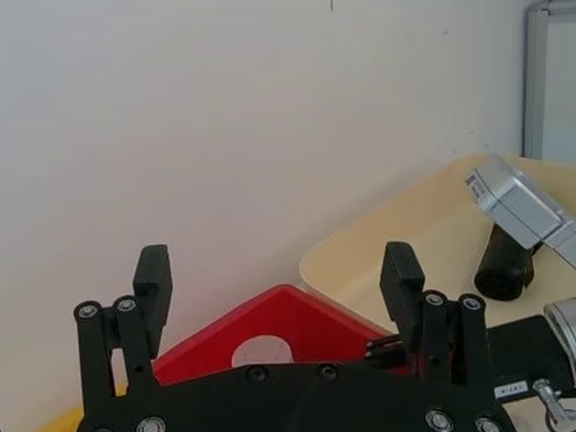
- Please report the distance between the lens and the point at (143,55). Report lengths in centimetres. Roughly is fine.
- ~45 cm
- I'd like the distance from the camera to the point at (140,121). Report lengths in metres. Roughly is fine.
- ~0.47 m
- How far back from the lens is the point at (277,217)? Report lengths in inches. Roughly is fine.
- ~24 in
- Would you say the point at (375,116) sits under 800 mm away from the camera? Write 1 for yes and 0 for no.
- 1
